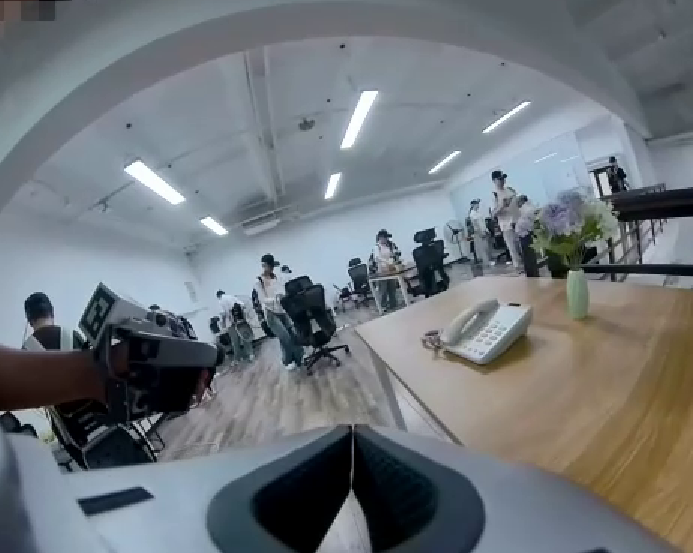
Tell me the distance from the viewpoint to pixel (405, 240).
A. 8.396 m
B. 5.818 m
B
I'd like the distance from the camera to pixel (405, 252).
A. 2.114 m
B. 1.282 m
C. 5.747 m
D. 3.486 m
C
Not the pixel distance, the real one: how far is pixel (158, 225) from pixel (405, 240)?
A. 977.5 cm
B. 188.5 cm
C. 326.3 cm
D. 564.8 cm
D
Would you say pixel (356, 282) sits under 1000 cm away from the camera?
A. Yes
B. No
A
